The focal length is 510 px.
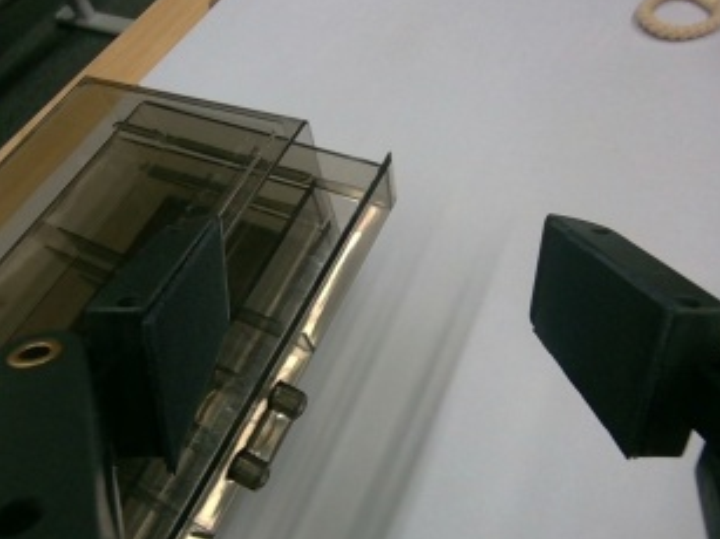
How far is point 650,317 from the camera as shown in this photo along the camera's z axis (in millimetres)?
76

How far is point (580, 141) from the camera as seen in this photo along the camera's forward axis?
0.323 metres

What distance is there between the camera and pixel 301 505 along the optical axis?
235 mm

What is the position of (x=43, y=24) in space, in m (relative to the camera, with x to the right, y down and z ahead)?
(-1.147, -0.888, 1.777)

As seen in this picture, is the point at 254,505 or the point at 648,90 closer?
the point at 254,505

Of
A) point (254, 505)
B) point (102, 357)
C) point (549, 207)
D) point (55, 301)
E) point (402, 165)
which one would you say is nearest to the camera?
point (102, 357)

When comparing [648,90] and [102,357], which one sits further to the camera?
[648,90]

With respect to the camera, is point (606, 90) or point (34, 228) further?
point (606, 90)

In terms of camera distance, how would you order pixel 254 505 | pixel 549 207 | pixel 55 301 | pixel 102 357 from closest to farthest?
pixel 102 357 → pixel 254 505 → pixel 55 301 → pixel 549 207

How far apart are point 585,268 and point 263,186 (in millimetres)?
146

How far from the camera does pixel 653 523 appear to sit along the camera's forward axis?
215 mm

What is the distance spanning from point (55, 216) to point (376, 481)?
8.29 inches

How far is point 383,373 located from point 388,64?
24.4 cm

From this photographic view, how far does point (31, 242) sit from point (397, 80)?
0.263 metres

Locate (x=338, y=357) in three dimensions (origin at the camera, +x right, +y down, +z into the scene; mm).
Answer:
(-12, 47, 271)

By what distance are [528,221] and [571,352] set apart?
21.4cm

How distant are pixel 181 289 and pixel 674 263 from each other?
0.896 ft

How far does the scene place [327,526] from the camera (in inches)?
9.04

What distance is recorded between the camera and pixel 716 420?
7.2 centimetres

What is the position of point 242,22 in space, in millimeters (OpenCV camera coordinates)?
(-105, -220, 445)

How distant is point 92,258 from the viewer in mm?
270

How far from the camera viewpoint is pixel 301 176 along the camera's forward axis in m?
0.227

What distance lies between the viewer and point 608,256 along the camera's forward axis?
0.088 m
